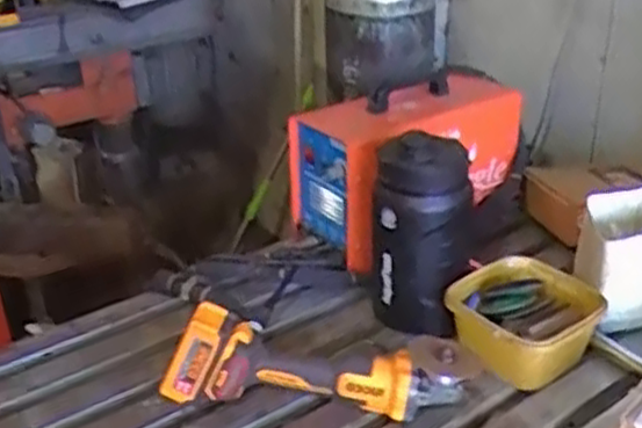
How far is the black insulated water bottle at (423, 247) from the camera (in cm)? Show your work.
Endpoints: (422, 131), (422, 334)
Real size ≈ 28.1 cm
Size in pixels = 334 - 131 = 203 px
Focal length ≈ 840 px
Distance from the camera = focal length * real size / size in pixels = 840 * 28.1 / 203 = 116.3 cm
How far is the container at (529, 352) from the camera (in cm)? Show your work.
Endpoints: (453, 282), (580, 359)
Real size ≈ 19.9 cm
Size in pixels = sqrt((580 - 453)^2 + (359 - 282)^2) = 149 px
Distance from the camera = focal length * real size / size in pixels = 840 * 19.9 / 149 = 112.2 cm
